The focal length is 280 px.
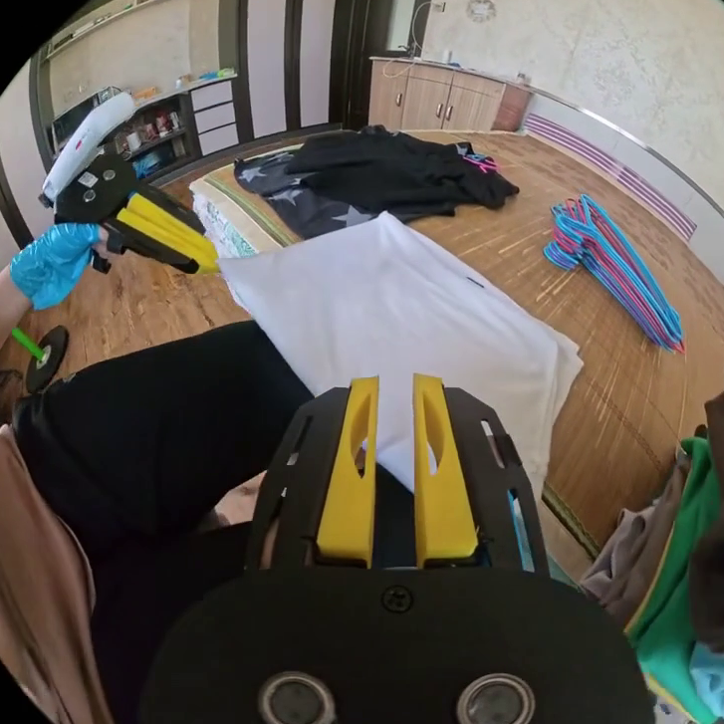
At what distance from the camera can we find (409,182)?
527 mm

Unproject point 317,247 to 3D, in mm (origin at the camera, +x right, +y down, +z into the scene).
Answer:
(-66, -163, 383)

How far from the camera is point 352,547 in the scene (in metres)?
0.057

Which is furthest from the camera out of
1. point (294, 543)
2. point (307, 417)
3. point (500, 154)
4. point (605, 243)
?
point (500, 154)

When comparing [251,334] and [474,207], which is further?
[474,207]

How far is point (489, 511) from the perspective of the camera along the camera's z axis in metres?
0.060

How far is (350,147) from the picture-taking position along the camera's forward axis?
0.661 m

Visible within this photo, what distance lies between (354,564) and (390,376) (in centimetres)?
22.5

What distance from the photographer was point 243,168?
0.590 meters

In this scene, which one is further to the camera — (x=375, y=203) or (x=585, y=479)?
(x=375, y=203)

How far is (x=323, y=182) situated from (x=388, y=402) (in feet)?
1.576

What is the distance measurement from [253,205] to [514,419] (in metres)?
0.564

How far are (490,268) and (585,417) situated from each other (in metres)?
0.266

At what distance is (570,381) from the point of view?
0.288 meters

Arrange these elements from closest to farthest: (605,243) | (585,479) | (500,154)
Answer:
1. (585,479)
2. (605,243)
3. (500,154)

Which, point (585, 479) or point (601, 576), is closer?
point (601, 576)

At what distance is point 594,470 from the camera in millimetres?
237

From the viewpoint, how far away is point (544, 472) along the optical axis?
0.222 metres

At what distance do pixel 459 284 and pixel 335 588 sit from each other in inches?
14.63

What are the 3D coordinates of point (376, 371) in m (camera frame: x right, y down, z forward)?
(0.015, 0.010, 0.279)

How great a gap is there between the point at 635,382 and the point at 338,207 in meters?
0.594

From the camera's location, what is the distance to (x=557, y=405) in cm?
26.6

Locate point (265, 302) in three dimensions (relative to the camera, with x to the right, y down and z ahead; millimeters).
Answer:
(-115, -71, 321)
